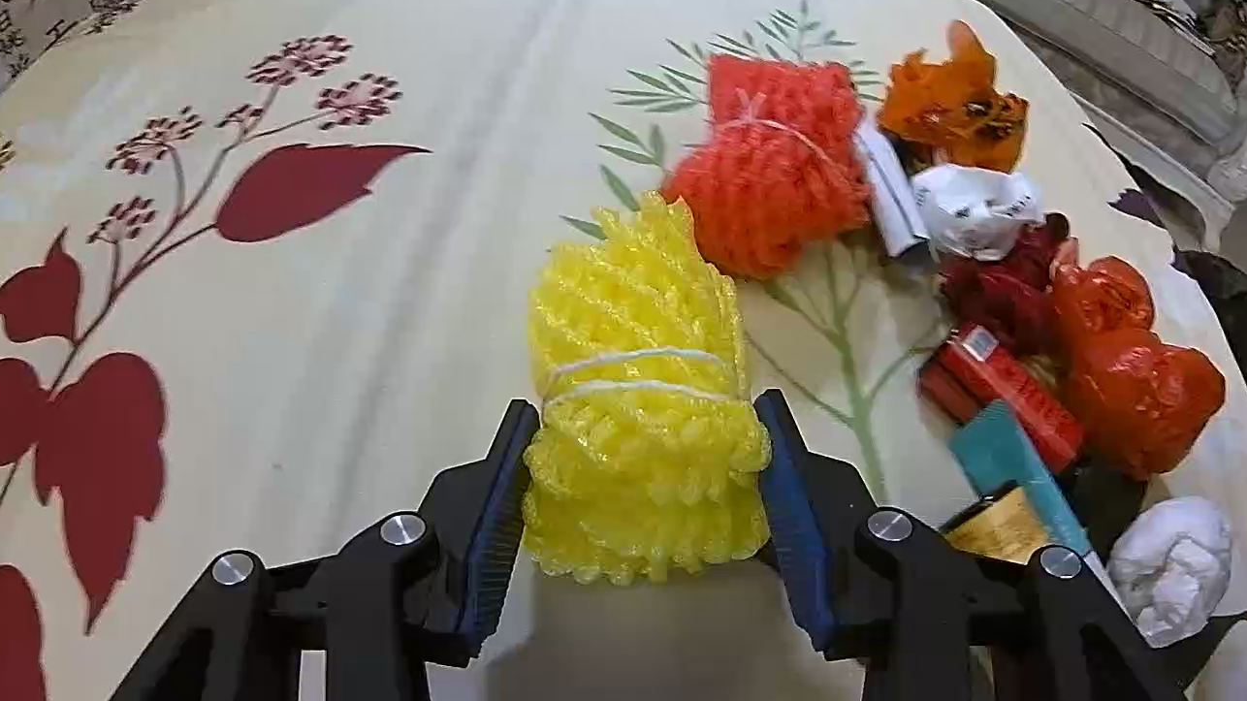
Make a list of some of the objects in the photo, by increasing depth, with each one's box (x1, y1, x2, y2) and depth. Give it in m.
crumpled red plastic bag: [1051, 256, 1155, 354]; 0.141 m
dark red plastic bag: [942, 257, 1055, 355]; 0.145 m
crumpled red plastic bag: [941, 213, 1070, 356]; 0.146 m
red foam net bundle: [662, 55, 869, 279]; 0.152 m
crumpled white plastic bag: [911, 164, 1044, 262]; 0.165 m
crumpled orange plastic bag: [879, 20, 1028, 172]; 0.192 m

